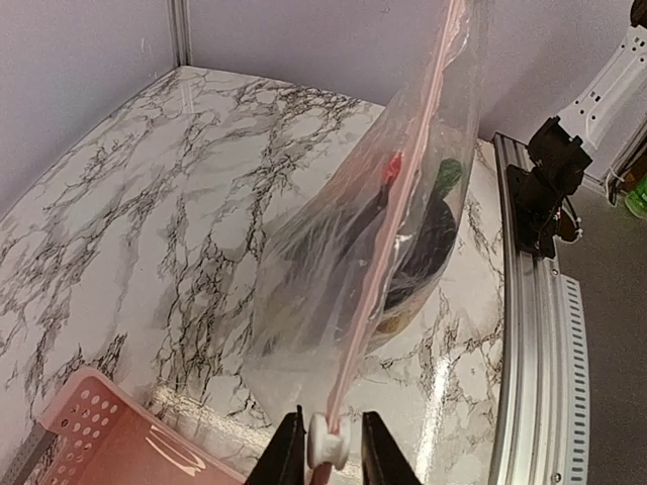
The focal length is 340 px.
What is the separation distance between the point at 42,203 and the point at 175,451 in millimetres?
405

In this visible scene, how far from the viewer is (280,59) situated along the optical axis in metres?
0.64

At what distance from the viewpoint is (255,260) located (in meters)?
0.37

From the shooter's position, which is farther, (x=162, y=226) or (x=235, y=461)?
(x=162, y=226)

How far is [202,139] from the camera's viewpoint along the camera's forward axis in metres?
0.49

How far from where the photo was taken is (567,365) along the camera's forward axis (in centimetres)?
32.8

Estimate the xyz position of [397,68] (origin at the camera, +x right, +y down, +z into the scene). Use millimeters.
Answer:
(132, -350, 589)

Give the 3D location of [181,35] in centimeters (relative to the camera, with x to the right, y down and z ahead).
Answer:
(-33.7, -48.6, 62.2)

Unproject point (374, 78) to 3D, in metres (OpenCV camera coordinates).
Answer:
(0.089, -0.340, 0.618)

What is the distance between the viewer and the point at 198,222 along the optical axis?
39.2cm

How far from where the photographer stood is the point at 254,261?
369 millimetres

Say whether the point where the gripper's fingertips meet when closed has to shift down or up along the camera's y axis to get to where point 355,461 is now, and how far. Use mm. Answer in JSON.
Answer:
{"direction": "down", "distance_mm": 130}

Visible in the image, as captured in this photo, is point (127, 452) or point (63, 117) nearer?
point (127, 452)

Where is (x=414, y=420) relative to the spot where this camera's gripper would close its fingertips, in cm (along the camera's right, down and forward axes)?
(7.8, 10.6, 19.0)

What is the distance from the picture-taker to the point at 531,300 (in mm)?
379

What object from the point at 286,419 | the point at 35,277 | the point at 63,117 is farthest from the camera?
the point at 63,117

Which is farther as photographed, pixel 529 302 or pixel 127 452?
pixel 529 302

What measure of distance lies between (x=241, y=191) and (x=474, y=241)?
316 millimetres

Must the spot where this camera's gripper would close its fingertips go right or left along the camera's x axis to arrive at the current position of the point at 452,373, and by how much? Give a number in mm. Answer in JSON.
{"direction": "right", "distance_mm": 123}

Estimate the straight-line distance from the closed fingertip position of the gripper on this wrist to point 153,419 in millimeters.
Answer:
166

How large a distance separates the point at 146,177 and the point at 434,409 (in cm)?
46.1

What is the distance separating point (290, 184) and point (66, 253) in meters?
0.31

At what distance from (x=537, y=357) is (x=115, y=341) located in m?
0.46

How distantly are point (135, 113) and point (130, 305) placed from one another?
1.317 feet

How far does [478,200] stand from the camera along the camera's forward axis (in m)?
0.48

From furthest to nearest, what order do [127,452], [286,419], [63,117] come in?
[63,117], [127,452], [286,419]

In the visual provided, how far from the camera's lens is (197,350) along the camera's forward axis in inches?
11.82
